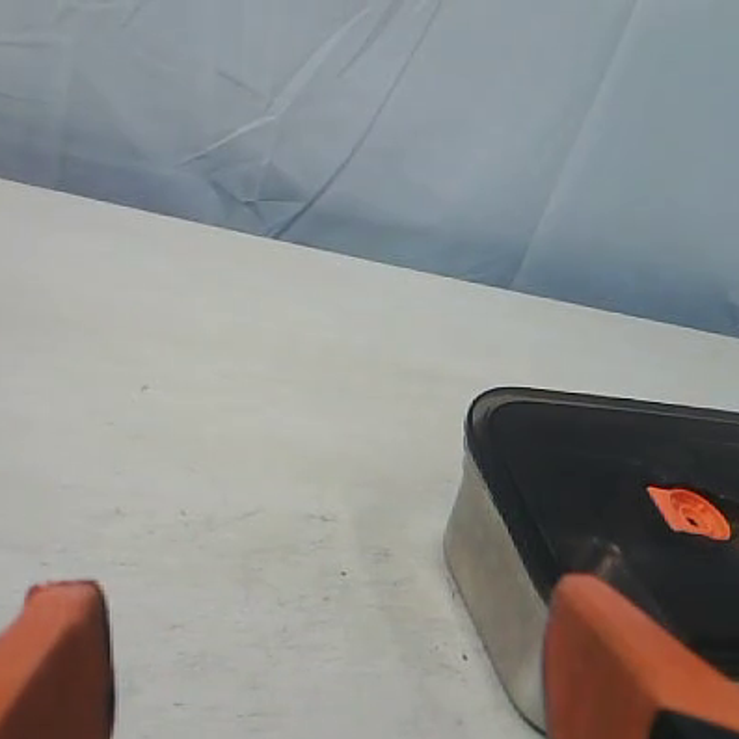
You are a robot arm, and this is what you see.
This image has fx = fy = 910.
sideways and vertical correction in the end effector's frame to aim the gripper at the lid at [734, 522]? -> You'd move 184 millimeters to the right and 122 millimeters down.
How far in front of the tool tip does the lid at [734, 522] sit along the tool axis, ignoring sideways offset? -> Roughly 267 millimeters.
